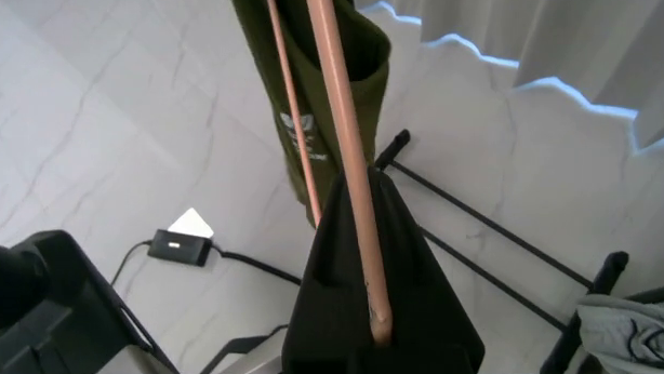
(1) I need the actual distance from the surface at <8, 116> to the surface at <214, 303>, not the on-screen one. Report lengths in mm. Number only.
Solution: 1538
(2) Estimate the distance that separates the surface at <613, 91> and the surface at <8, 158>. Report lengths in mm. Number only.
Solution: 2406
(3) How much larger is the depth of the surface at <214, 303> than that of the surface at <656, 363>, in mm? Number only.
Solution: 598
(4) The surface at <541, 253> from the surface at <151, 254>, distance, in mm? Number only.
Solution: 1236
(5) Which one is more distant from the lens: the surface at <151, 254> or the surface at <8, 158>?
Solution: surface at <8, 158>
